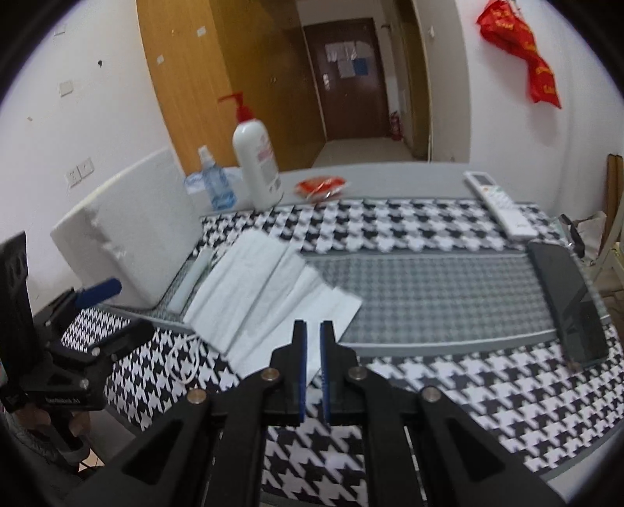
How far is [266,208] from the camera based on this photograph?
377mm

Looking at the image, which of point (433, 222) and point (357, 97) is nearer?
point (433, 222)

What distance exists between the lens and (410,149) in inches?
101.86

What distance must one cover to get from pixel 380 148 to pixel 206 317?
3.23 m

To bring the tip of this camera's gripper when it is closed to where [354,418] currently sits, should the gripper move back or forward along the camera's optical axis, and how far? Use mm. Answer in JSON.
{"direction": "back", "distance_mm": 62}

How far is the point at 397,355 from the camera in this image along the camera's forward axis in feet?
0.54

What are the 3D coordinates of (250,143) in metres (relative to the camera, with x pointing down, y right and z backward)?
(-0.177, -0.090, -0.308)

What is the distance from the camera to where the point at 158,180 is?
10.23 inches

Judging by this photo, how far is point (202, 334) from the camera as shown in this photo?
190mm

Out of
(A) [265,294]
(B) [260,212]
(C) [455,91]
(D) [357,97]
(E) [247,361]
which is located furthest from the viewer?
(D) [357,97]

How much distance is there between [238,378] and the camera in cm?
17.4

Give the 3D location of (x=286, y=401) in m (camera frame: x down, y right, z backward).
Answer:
(0.045, -0.008, -0.069)

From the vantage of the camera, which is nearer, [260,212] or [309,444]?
[309,444]

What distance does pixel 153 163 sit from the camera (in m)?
0.25

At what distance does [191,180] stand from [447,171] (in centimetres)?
158.1

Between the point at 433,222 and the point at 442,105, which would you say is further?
the point at 442,105

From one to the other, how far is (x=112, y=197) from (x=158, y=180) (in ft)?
0.27

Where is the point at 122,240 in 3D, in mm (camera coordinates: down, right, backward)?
(-28, -214, -206)

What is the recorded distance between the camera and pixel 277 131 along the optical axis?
5.550 ft

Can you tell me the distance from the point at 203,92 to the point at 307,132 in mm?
1639

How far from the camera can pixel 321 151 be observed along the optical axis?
3093mm

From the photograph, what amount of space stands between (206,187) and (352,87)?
355.4cm

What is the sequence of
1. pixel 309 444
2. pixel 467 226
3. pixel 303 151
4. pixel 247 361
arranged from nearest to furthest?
1. pixel 309 444
2. pixel 247 361
3. pixel 467 226
4. pixel 303 151

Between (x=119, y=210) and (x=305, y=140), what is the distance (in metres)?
2.60

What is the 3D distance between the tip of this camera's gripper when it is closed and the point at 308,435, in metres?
0.08

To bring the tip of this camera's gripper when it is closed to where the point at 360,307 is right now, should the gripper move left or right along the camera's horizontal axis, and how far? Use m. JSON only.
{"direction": "right", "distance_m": 0.041}

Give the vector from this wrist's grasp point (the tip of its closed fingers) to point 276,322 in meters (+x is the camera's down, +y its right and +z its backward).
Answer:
(0.012, -0.032, -0.071)
